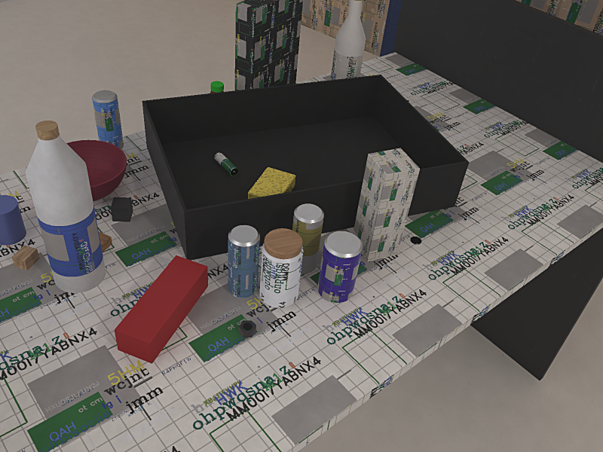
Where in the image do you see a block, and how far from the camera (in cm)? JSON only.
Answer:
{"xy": [26, 258], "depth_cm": 105.2}

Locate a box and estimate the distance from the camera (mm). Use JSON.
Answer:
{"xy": [267, 43], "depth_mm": 1404}

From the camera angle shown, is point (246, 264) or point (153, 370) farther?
point (246, 264)

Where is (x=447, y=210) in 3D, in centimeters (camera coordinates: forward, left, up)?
(130.1, -32.0, 3.4)

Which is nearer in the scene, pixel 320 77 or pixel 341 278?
pixel 341 278

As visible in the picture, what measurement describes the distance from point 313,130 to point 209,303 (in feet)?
2.044

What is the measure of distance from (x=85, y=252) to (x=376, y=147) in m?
0.764

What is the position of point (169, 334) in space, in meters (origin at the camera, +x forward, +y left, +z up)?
(0.966, 0.216, -0.176)

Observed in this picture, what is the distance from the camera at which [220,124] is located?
1.419 m

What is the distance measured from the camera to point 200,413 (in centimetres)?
87.8

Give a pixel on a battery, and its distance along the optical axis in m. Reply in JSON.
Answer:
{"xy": [226, 164], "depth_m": 1.323}

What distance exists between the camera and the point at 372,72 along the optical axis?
1.781m

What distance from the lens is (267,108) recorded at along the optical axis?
1.438 meters

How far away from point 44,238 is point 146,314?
21.0 cm

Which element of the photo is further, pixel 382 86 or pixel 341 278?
pixel 382 86

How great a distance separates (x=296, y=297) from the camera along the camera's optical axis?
105.0 centimetres

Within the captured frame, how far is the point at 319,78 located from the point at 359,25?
0.276 metres

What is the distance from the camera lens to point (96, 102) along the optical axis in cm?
127.0

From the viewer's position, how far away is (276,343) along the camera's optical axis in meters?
0.988

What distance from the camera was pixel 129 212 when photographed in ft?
3.843

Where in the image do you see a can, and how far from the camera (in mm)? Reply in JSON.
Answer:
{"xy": [309, 233], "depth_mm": 1044}
